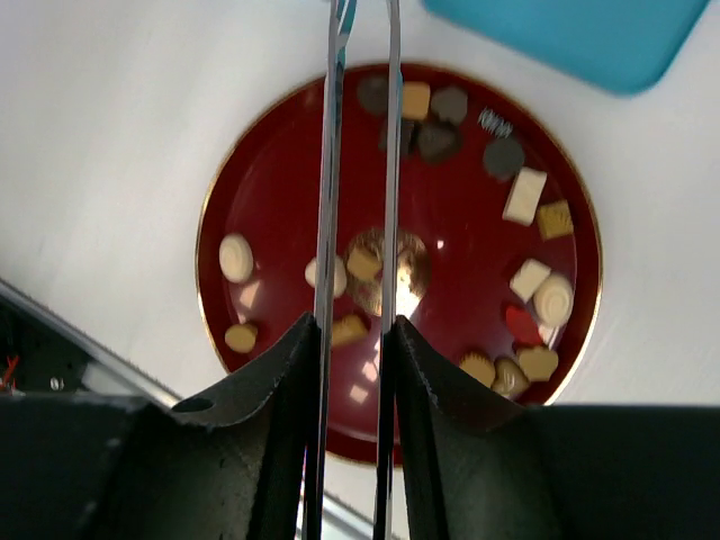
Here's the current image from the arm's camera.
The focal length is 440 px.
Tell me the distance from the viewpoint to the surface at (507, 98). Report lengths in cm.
29.8 cm
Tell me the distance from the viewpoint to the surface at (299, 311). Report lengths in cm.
36.4 cm
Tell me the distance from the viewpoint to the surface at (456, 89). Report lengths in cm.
31.0 cm
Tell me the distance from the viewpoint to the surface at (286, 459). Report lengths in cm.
7.9 cm
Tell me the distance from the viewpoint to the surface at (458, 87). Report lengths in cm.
31.1 cm
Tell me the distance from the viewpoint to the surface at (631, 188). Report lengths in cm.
30.9 cm
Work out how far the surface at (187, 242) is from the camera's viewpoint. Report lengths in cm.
38.4 cm
